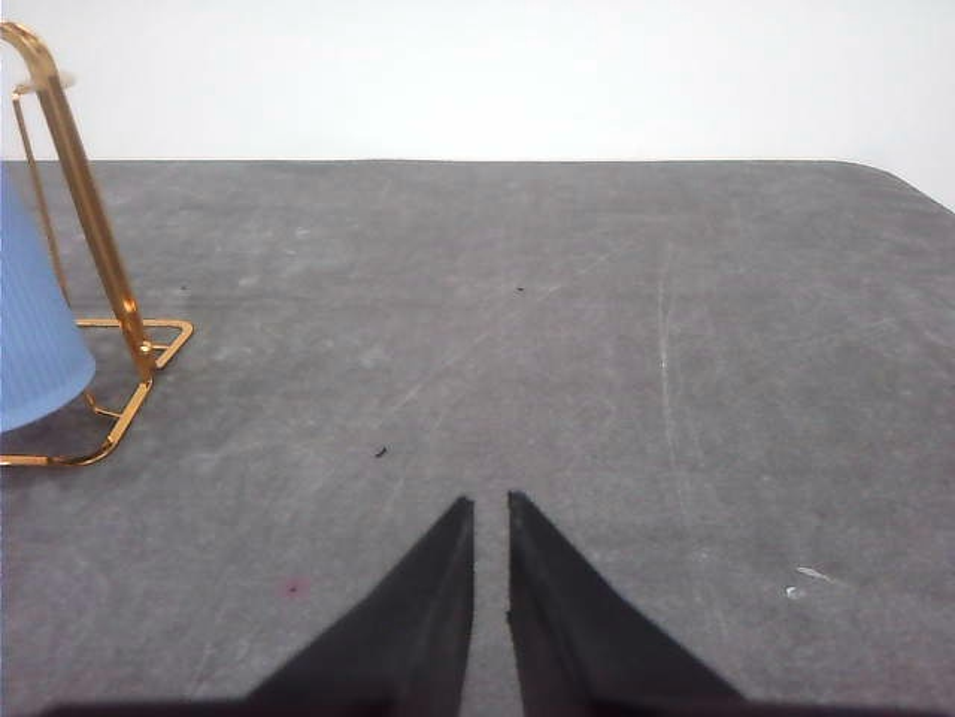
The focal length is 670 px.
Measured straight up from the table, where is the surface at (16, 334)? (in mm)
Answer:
72 mm
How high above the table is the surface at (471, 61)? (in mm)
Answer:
92 mm
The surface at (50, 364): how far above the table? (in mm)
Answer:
55 mm
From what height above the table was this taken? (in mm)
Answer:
207 mm
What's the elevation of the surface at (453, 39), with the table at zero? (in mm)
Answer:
111 mm
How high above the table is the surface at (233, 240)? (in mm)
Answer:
0 mm
